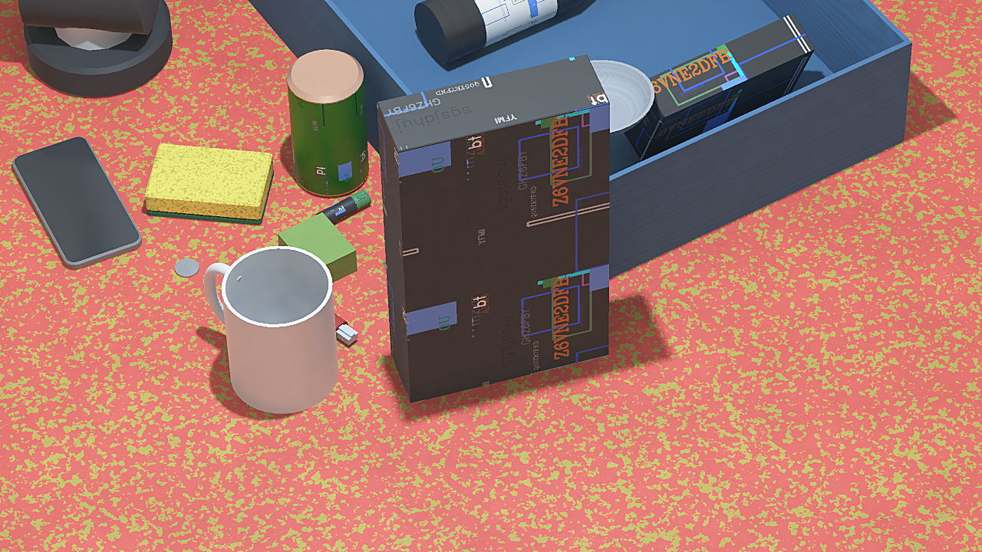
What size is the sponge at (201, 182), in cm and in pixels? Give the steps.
Actual size ≈ 10.6 cm
Edge pixels: (148, 178), (269, 189)
Size in pixels = √((269 − 148)² + (189 − 178)²) = 121 px
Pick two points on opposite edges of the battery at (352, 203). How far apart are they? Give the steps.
Actual size ≈ 4.2 cm
Edge pixels: (327, 217), (368, 195)
Size in pixels = √((368 − 327)² + (217 − 195)²) = 47 px
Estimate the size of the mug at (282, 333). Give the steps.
Actual size ≈ 13.9 cm
Edge pixels: (258, 249), (304, 409)
Size in pixels = √((304 − 258)² + (409 − 249)²) = 166 px
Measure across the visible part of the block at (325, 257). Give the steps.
Actual size ≈ 6.2 cm
Edge pixels: (296, 224), (343, 277)
Size in pixels = √((343 − 296)² + (277 − 224)²) = 71 px
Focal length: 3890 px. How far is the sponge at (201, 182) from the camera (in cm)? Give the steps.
Depth = focal length × actual size / size in pixels = 3890 × 10.6 / 121 = 340.8 cm
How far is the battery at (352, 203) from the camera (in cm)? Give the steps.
Depth = focal length × actual size / size in pixels = 3890 × 4.2 / 47 = 347.6 cm
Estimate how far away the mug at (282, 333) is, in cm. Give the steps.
Depth = focal length × actual size / size in pixels = 3890 × 13.9 / 166 = 325.7 cm
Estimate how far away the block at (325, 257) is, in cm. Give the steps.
Depth = focal length × actual size / size in pixels = 3890 × 6.2 / 71 = 339.7 cm
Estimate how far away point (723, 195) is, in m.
3.345
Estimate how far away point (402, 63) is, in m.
3.515
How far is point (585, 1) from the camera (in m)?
3.567
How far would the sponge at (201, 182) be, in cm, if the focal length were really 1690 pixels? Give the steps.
Depth = focal length × actual size / size in pixels = 1690 × 10.6 / 121 = 148.0 cm
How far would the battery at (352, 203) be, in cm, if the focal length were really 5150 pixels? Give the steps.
Depth = focal length × actual size / size in pixels = 5150 × 4.2 / 47 = 460.2 cm
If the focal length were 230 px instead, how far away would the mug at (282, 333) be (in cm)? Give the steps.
Depth = focal length × actual size / size in pixels = 230 × 13.9 / 166 = 19.3 cm
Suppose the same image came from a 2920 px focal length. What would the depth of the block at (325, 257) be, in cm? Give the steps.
Depth = focal length × actual size / size in pixels = 2920 × 6.2 / 71 = 255.0 cm
